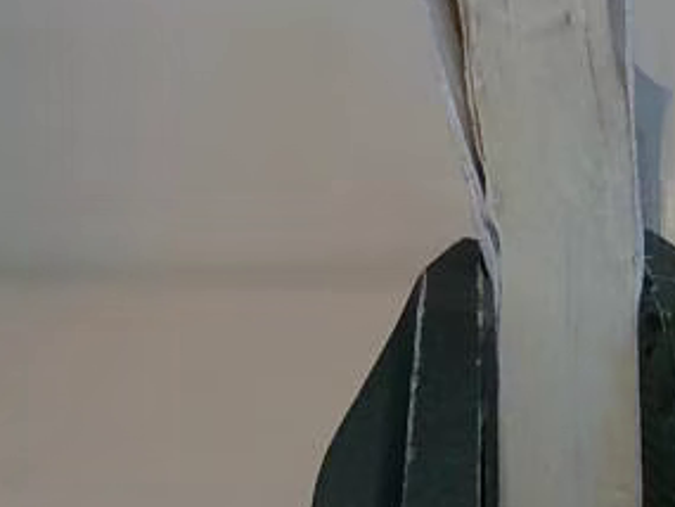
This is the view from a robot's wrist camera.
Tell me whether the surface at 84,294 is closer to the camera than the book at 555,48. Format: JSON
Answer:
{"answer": false}
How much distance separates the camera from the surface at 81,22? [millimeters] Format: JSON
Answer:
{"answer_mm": 897}
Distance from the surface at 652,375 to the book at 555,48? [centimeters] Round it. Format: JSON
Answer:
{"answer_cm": 3}
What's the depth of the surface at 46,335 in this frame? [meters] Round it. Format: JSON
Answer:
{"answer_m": 0.97}
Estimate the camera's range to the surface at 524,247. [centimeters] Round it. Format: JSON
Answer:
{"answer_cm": 9}
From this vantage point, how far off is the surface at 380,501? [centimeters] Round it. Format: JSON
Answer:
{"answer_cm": 7}
